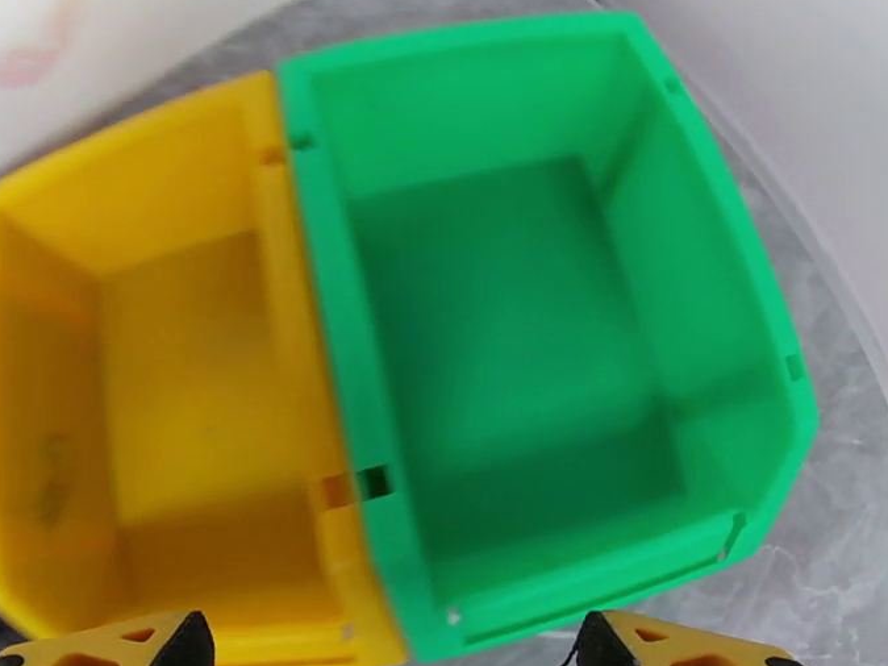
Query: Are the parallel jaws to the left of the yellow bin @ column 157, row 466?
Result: no
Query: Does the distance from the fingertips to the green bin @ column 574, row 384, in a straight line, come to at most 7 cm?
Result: no
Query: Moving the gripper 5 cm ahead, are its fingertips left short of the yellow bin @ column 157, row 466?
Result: yes
